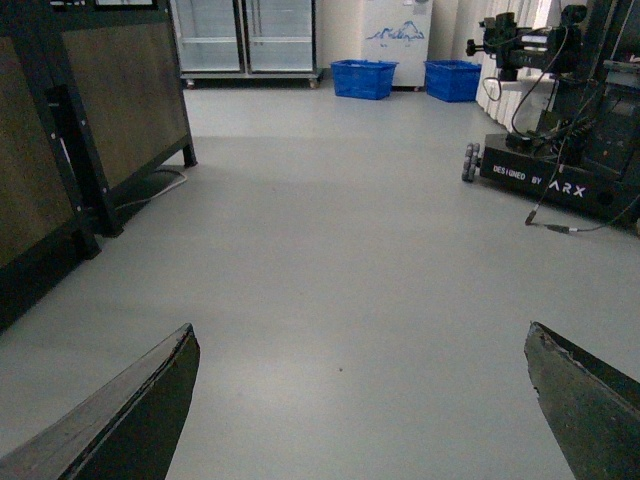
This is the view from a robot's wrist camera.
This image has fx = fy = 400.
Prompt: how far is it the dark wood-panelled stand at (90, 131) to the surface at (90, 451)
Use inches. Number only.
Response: 52.0

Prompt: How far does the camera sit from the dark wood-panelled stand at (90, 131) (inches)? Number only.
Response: 45.6

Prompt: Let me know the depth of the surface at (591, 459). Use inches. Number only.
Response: 3.1

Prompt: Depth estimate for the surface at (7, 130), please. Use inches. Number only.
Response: 34.8

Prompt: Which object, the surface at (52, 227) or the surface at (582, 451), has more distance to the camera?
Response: surface at (52, 227)

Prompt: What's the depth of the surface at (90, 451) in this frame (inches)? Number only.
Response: 2.4

